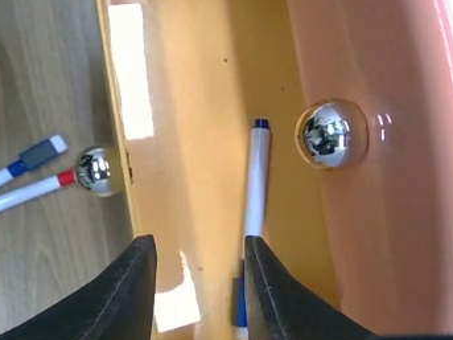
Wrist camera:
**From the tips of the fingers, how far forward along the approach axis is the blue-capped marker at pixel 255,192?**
0.084 m

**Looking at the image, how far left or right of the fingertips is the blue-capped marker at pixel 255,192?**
0.025 m to the right

